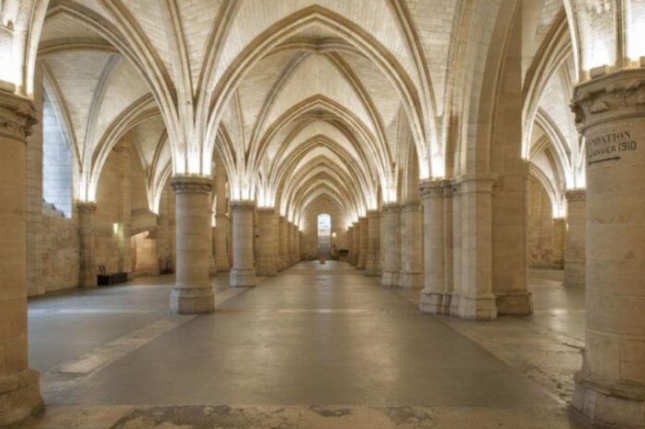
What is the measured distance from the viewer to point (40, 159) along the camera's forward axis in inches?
748

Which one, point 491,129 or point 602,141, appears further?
point 491,129

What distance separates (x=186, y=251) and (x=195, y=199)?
1382 mm

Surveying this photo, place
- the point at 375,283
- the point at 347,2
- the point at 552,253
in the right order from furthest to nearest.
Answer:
the point at 552,253, the point at 375,283, the point at 347,2

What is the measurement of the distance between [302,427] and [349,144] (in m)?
28.2

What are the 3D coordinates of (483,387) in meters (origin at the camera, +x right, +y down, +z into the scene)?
(2.03, 2.18, 6.62)

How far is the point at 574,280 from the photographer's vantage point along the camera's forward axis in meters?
21.2

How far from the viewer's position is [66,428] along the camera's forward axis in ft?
16.9

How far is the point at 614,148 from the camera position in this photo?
17.2ft

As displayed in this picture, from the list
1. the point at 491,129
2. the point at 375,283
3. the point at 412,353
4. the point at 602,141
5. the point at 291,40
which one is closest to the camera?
the point at 602,141

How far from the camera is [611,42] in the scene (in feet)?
17.2

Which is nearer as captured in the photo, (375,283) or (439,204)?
(439,204)

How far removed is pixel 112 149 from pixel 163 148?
401 centimetres

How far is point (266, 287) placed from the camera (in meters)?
22.0

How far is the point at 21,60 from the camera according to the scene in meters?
5.76

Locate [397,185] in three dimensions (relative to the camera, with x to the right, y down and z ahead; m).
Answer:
(3.33, -1.31, 23.34)

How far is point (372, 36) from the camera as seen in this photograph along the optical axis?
15.4m

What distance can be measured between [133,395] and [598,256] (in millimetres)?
5450

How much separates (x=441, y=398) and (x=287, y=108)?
18851 mm

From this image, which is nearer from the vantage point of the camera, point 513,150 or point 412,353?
point 412,353

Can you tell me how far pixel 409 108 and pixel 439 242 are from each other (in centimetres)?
404

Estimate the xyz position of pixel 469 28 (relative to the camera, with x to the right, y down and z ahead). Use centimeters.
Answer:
(347, -439, 1237)

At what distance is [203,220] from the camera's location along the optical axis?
1389 centimetres
